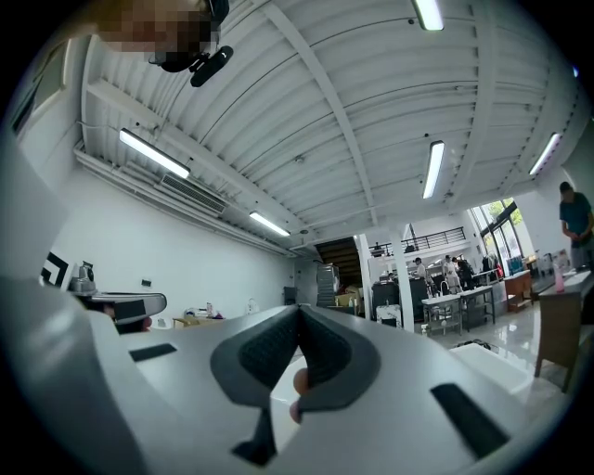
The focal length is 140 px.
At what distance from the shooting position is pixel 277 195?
2583 mm

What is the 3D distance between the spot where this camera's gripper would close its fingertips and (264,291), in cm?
435.8

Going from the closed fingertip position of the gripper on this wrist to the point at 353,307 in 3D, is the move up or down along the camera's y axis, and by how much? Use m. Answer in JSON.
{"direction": "down", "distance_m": 1.423}

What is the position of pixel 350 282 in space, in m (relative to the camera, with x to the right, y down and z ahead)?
(1.816, 1.642, 4.800)

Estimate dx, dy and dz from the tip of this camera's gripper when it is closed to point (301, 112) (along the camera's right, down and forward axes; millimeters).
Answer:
(16, -1439, 1143)

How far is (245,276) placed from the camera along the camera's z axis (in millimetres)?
3585

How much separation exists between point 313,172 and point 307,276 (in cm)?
444.5

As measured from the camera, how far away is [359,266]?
4.60 metres

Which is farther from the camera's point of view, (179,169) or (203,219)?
(203,219)

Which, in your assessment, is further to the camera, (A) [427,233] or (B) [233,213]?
(A) [427,233]

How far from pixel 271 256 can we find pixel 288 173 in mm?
3098

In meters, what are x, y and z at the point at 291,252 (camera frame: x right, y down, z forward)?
(-0.303, 0.553, 4.965)

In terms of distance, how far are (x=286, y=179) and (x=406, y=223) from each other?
304.3cm

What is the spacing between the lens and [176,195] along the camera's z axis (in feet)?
6.57

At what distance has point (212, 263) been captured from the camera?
2886 millimetres

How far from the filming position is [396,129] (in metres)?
1.29

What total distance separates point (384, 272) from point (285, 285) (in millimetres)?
3450

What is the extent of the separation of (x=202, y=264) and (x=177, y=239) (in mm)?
757

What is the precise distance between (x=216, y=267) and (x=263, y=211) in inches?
67.81

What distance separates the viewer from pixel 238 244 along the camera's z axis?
143.23 inches

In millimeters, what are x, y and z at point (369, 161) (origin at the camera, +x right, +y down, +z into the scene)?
(1045, -1139, 1833)

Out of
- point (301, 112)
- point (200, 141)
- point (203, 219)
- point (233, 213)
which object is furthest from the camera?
point (233, 213)

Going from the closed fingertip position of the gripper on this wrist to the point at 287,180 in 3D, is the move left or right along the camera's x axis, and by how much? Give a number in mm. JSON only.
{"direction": "left", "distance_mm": 212}

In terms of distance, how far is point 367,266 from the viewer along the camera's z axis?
12.814 feet

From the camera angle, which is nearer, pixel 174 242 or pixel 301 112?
pixel 301 112

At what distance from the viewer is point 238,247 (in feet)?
11.78

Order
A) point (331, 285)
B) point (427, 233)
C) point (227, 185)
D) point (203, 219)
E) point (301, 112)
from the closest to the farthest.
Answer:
1. point (301, 112)
2. point (227, 185)
3. point (203, 219)
4. point (331, 285)
5. point (427, 233)
